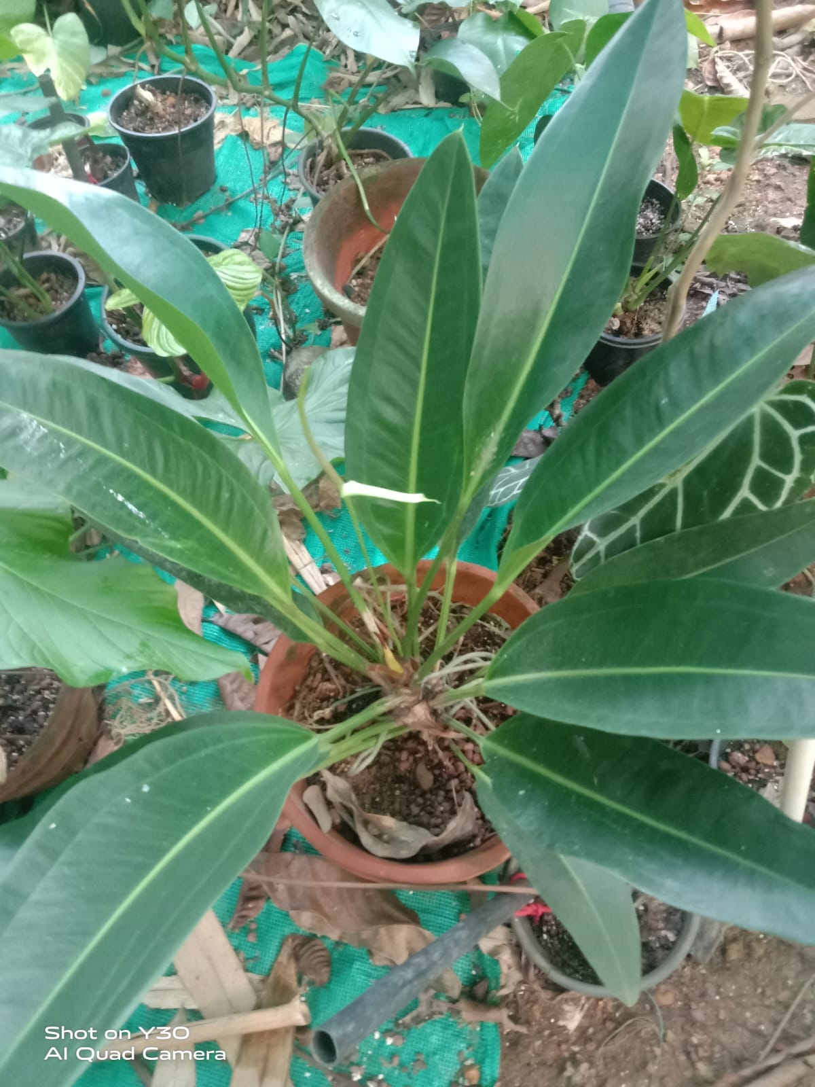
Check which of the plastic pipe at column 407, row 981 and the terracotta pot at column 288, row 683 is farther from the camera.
The terracotta pot
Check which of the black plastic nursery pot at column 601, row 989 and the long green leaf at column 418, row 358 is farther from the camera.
The black plastic nursery pot
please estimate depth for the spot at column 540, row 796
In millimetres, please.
512 millimetres
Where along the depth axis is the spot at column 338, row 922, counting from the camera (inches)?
30.8 inches
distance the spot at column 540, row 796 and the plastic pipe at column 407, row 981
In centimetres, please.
22.7 centimetres
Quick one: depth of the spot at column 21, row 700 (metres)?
0.848 metres
